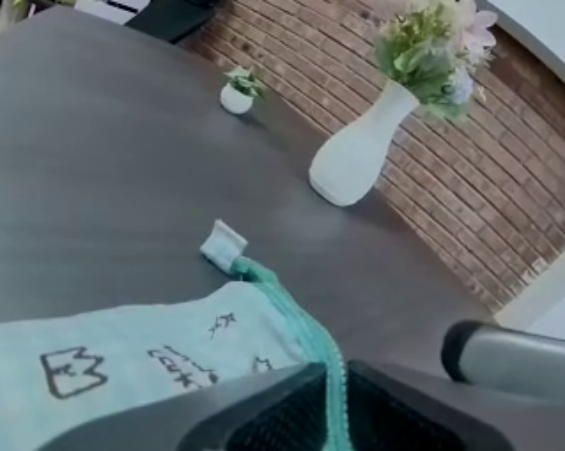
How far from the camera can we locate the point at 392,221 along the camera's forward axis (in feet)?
1.740

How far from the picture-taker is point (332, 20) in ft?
2.888

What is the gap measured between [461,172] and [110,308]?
0.988m

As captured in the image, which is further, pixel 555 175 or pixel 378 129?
pixel 555 175

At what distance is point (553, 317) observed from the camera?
0.553 meters

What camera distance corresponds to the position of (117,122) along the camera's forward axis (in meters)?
0.276

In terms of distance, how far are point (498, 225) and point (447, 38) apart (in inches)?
31.32

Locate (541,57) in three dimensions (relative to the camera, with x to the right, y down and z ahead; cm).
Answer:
(77.8, -55.4, 51.8)

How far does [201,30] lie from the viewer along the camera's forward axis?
1.171 m

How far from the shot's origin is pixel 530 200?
0.679 meters

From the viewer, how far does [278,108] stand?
0.790m

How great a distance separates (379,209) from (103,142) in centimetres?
49.4

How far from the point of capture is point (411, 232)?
0.555 meters

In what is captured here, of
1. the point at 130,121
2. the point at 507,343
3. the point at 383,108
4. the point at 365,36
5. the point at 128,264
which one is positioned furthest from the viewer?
the point at 365,36

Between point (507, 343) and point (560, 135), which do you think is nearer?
point (507, 343)

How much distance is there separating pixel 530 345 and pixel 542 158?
1010 mm

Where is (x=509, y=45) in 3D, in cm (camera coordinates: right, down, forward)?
(72.8, -63.2, 60.0)

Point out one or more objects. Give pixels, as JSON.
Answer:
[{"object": "teal zipper strip", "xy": [314, 354]}]
